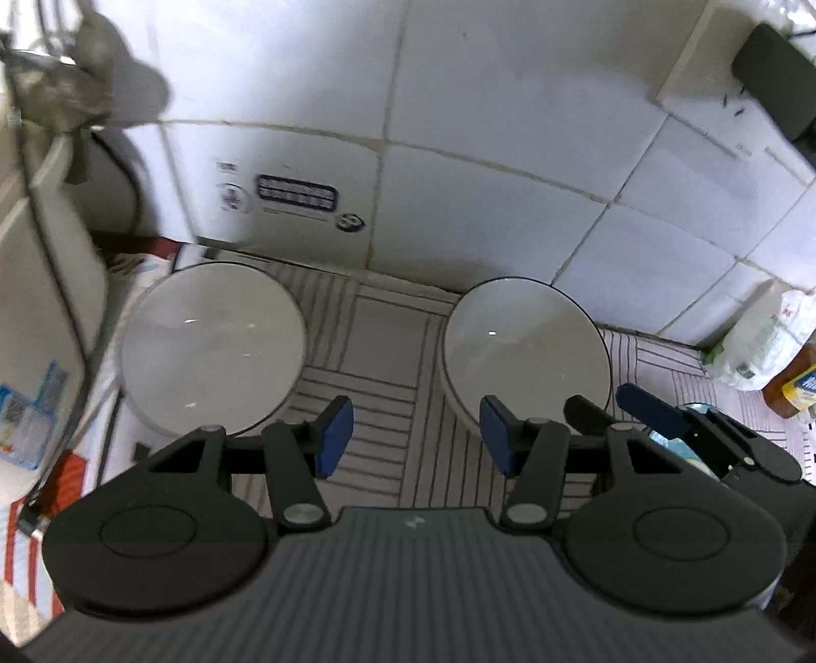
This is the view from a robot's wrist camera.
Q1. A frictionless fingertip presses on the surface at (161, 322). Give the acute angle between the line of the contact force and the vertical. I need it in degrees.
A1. 48

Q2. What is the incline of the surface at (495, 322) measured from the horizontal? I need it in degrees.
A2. 48

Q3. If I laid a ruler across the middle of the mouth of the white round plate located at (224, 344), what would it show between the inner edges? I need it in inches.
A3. 4.1

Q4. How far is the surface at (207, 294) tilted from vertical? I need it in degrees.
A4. 52

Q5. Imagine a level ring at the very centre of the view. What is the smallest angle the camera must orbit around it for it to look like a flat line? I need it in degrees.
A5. 61

